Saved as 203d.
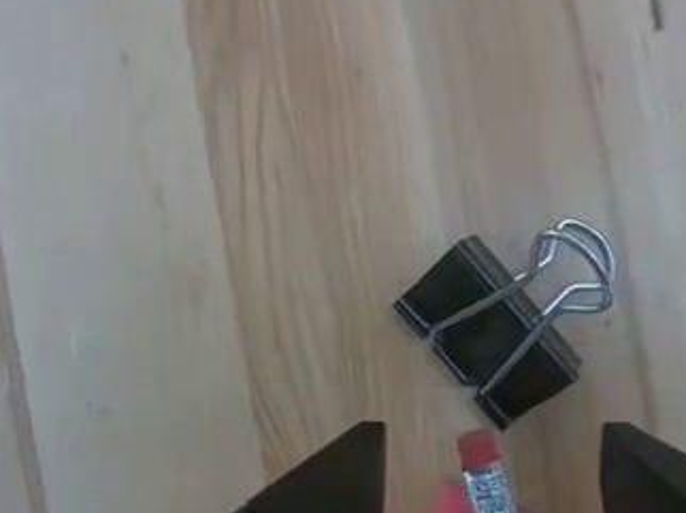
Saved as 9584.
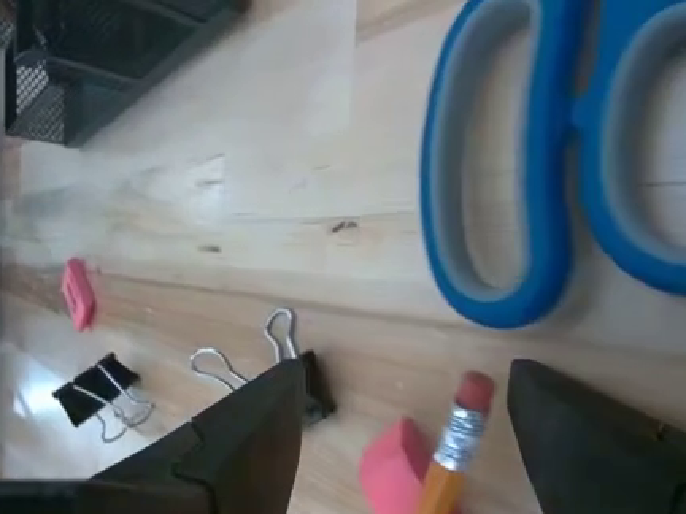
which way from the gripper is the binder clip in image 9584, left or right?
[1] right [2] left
[2]
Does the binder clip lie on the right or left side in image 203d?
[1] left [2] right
[2]
